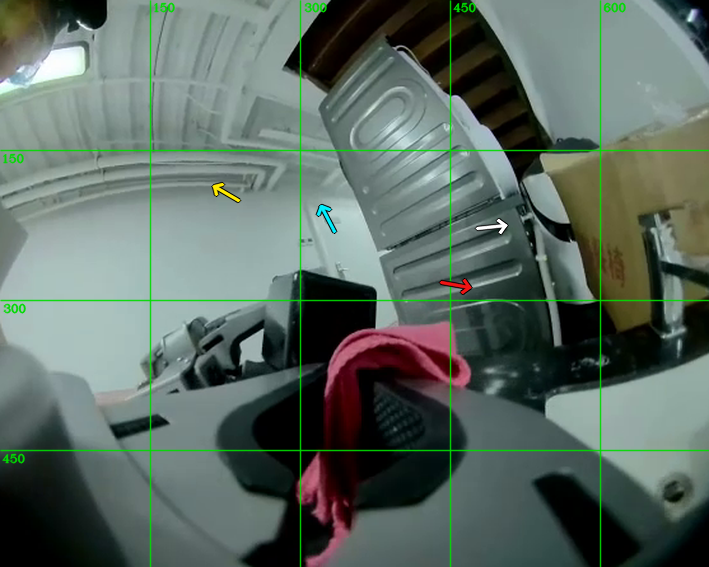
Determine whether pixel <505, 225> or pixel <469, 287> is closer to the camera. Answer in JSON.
{"result": "pixel <505, 225>"}

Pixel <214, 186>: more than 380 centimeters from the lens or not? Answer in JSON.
{"result": false}

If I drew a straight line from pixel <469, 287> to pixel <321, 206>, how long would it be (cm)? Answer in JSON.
{"result_cm": 246}

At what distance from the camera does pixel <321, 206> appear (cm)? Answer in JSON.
{"result_cm": 258}

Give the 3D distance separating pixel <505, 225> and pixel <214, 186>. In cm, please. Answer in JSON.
{"result_cm": 246}

